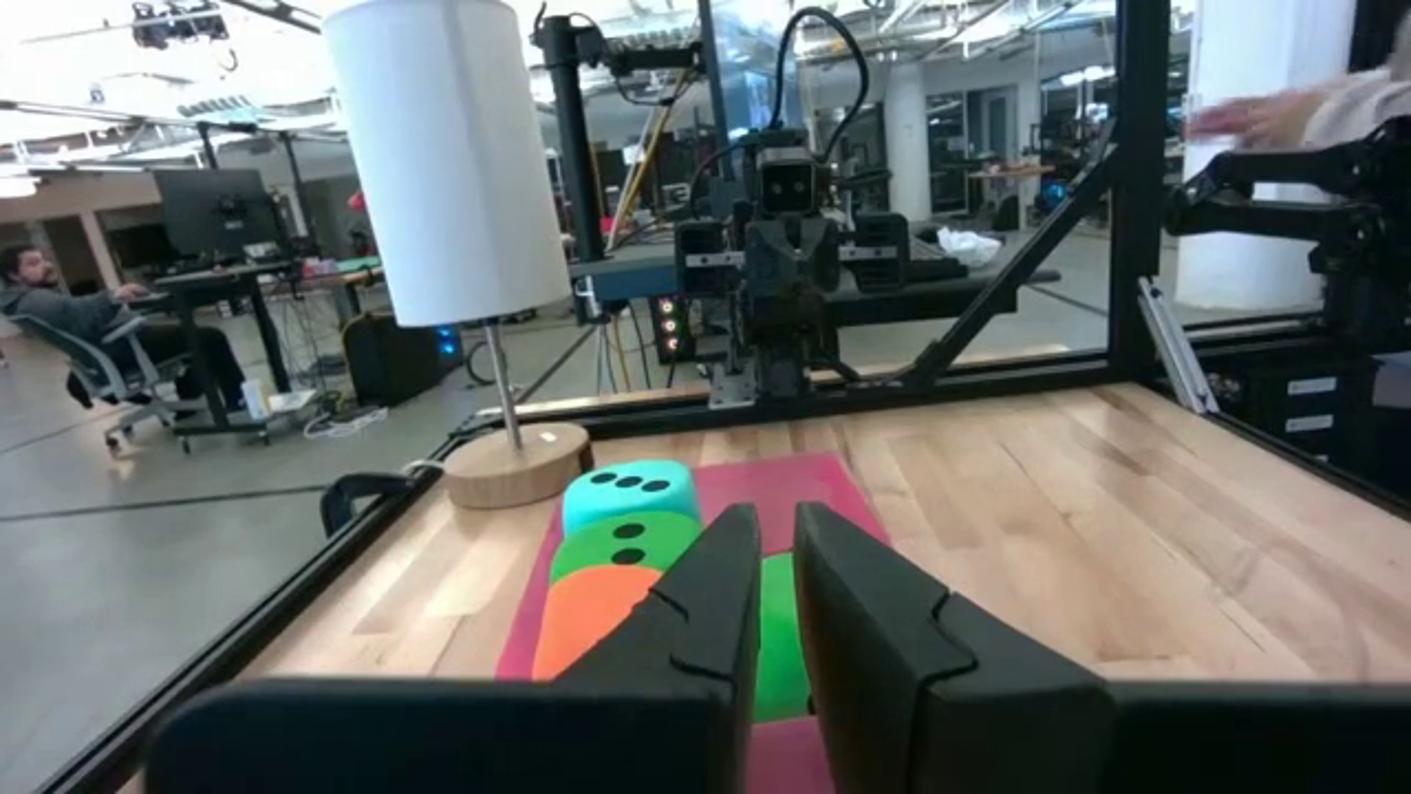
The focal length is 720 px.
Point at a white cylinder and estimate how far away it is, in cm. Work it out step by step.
Location: (428, 56)
Opposite edges: (361, 175), (538, 132)
Span in the image = √((538 - 361)² + (175 - 132)²) = 182 px
Physical span ≈ 14.6 cm
Depth = focal length · physical span / span in the image = 720 · 14.6 / 182 = 57.8 cm
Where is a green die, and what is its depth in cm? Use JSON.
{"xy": [640, 539], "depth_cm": 32.6}
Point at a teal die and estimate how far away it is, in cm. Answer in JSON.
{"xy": [649, 484], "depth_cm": 40.4}
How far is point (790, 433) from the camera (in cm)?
72.7
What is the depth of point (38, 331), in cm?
387.1
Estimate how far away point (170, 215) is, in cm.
352.5
